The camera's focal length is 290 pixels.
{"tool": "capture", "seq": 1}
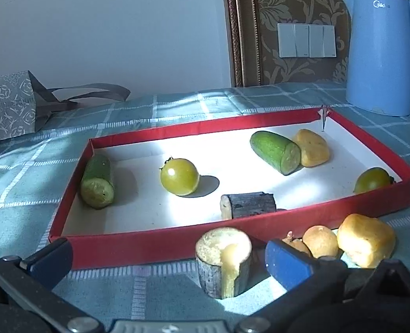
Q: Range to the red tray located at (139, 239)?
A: approx. 0.184 meters
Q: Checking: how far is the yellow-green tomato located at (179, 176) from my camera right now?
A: approx. 0.259 meters
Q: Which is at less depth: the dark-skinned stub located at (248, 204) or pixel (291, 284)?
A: pixel (291, 284)
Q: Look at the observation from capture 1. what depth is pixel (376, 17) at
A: approx. 0.410 meters
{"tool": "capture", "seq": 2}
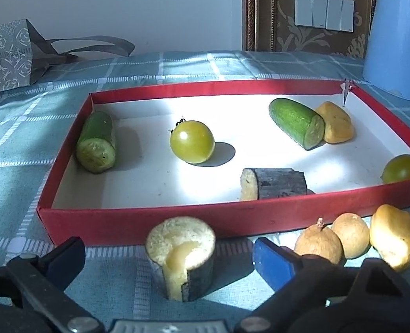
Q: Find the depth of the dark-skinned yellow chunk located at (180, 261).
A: approx. 0.130 meters
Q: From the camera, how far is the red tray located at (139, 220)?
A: approx. 0.157 meters
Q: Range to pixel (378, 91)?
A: approx. 0.434 meters
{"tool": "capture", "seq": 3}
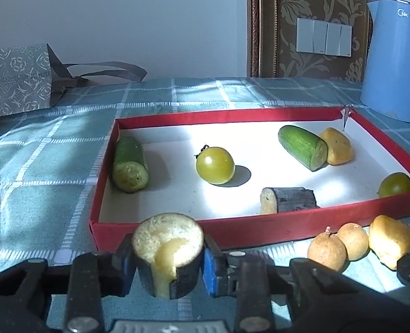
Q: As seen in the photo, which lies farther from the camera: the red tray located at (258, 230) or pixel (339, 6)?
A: pixel (339, 6)
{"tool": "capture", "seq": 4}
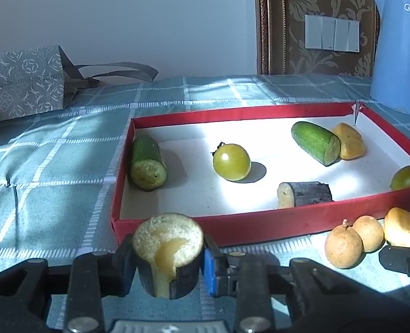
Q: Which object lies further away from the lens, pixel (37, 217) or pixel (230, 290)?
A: pixel (37, 217)
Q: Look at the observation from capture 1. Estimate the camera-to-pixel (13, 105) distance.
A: approx. 0.449 meters
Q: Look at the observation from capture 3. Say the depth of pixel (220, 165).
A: approx. 0.260 meters
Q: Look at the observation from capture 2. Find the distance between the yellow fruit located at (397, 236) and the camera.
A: approx. 0.143 meters
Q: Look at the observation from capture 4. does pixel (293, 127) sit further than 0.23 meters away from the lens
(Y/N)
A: Y
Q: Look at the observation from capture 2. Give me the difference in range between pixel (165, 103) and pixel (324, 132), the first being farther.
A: approx. 0.043 meters
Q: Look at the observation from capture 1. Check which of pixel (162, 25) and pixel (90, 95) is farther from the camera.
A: pixel (162, 25)
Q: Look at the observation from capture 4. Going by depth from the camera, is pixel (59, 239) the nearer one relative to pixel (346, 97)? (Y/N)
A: Y
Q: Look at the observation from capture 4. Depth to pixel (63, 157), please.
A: approx. 0.335 meters
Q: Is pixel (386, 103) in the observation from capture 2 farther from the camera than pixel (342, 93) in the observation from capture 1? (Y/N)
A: N
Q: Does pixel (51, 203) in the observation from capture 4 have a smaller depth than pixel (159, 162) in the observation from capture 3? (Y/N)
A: Y
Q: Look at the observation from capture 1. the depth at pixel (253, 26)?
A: approx. 0.652 meters
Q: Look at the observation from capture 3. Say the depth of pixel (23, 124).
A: approx. 0.415 meters
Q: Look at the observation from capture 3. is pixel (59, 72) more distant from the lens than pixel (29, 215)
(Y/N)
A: Y
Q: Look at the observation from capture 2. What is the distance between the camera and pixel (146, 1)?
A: approx. 0.614 meters
